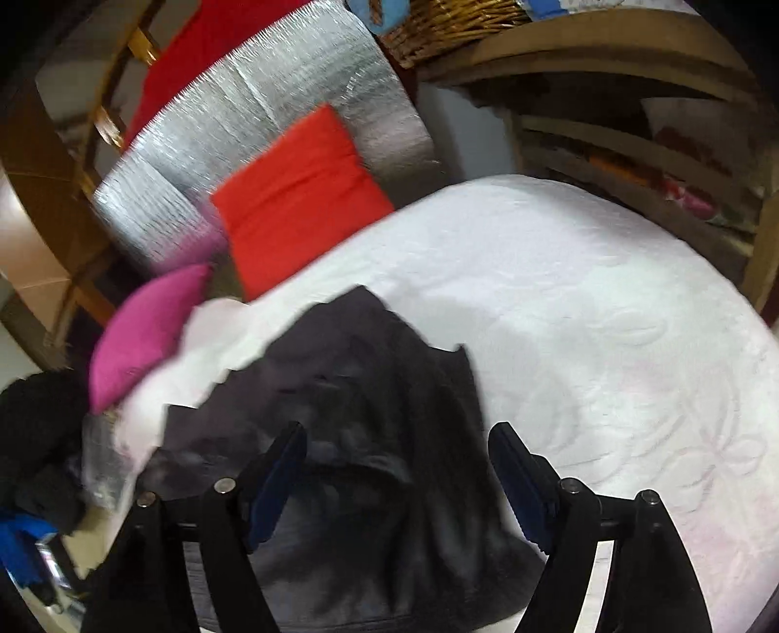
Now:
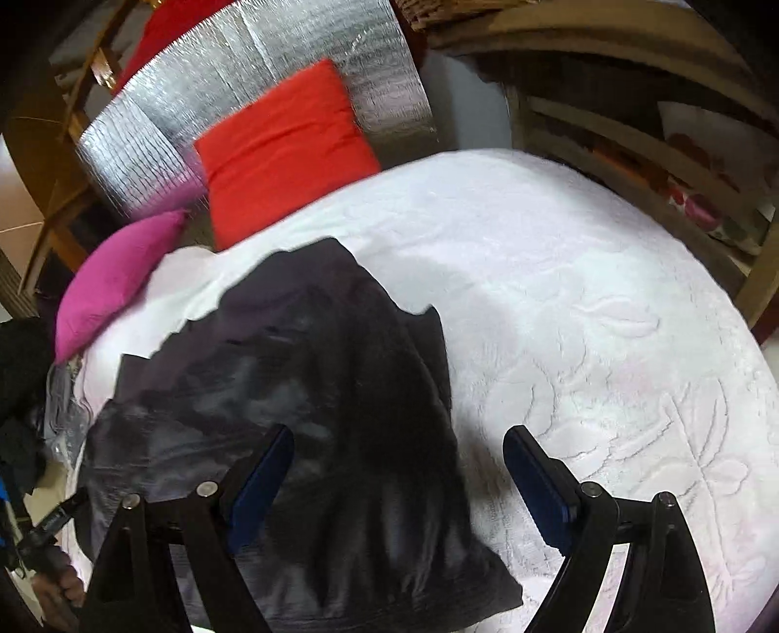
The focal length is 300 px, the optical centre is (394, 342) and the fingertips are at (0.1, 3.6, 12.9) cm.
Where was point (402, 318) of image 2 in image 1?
[435, 356]
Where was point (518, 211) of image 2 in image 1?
[527, 238]
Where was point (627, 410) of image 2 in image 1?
[640, 411]
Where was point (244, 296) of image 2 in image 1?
[290, 348]
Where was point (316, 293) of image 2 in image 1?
[357, 342]
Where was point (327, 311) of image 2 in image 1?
[369, 358]
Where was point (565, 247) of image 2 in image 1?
[572, 268]
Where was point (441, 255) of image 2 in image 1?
[463, 292]
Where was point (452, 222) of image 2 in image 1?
[468, 257]
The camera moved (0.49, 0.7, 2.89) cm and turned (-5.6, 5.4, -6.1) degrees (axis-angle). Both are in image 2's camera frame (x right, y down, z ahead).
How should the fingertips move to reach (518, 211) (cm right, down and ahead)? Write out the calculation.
In image 1: (527, 238)
Lens distortion: too large to triangulate
Depth ≈ 28.1 cm
Right of the camera ≈ 13.5 cm
Down from the camera ≈ -14.1 cm
Offset = (right, down, depth) - fingertips = (13.5, -14.1, 28.1) - (0.1, 3.6, 12.9) = (13.4, -17.7, 15.2) cm
If I closed now, would that point be between the fingertips? no
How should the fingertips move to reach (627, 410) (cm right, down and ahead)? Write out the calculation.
In image 1: (640, 411)
Lens distortion: too large to triangulate
Depth ≈ 13.9 cm
Right of the camera ≈ 14.4 cm
Down from the camera ≈ 4.2 cm
Offset = (right, down, depth) - fingertips = (14.4, 4.2, 13.9) - (0.1, 3.6, 12.9) = (14.3, 0.6, 1.0) cm
If I closed now, would that point be between the fingertips? no
